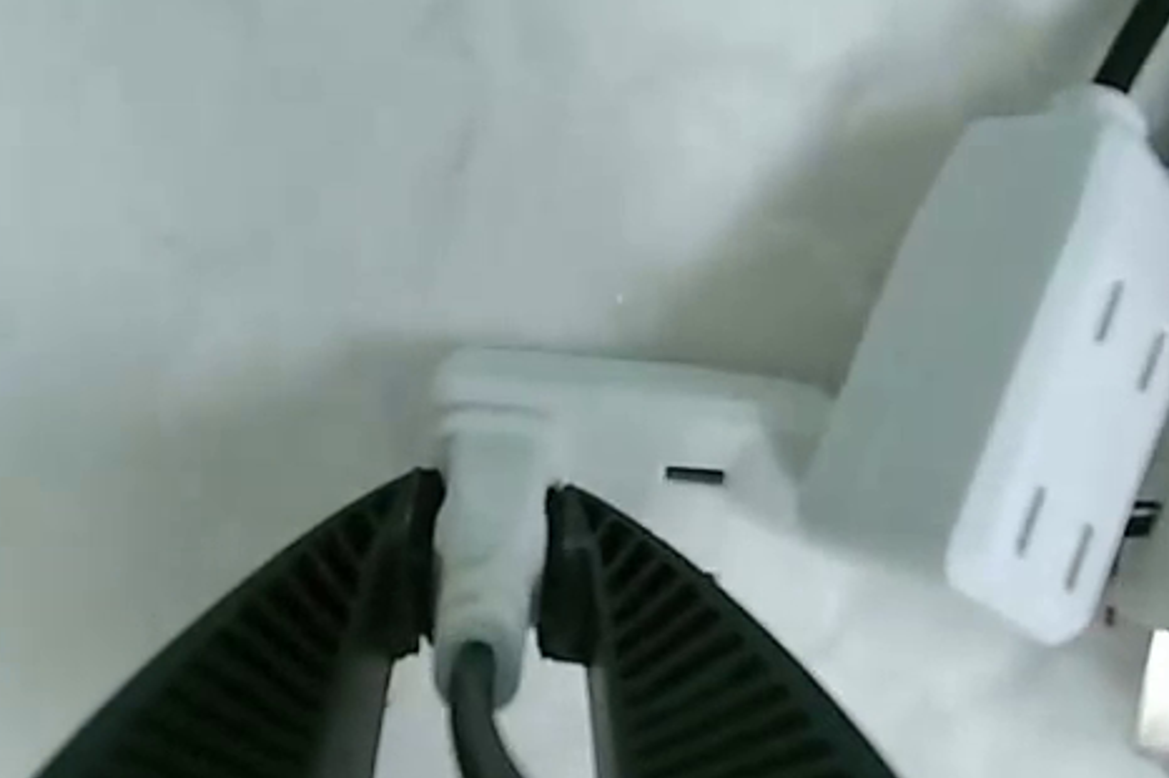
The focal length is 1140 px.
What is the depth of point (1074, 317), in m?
0.112
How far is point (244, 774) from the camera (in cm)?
8.9
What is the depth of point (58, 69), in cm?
12.2
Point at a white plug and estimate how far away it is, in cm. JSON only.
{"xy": [999, 417], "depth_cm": 11.2}
